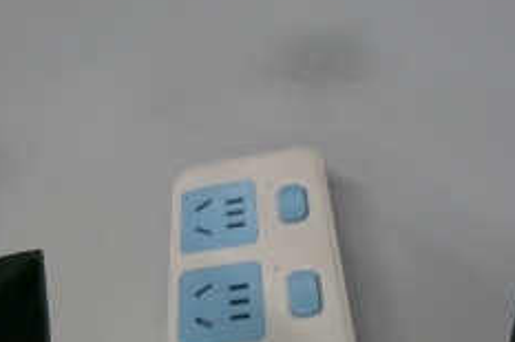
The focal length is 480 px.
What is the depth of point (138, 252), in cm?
24.9
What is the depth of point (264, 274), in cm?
19.0
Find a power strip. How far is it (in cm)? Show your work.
Location: (259, 329)
Edges: (169, 321), (350, 321)
Size in pixels = 350 − 169 = 181 px
Actual size ≈ 6.9 cm
Distance from the camera = focal length × actual size / size in pixels = 480 × 6.9 / 181 = 18.3 cm
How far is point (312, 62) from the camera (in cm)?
29.0
